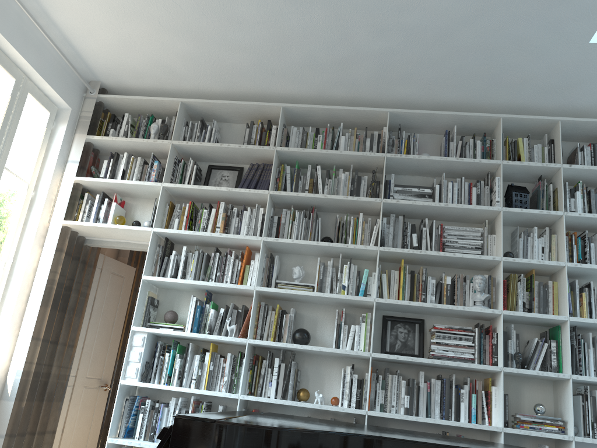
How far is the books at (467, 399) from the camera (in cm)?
347.9
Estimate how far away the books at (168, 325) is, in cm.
384.2
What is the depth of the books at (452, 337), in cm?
361.1
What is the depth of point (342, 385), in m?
3.576
